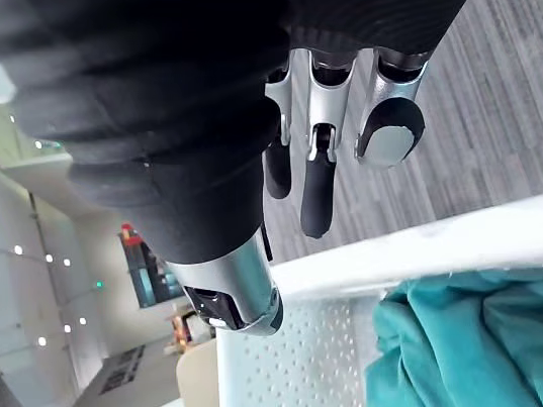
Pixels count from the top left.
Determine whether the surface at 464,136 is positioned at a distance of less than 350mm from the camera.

Nope

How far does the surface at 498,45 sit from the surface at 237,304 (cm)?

70.1

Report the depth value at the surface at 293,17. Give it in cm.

5.4

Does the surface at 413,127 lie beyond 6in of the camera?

Nope

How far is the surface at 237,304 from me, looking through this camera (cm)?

7.7

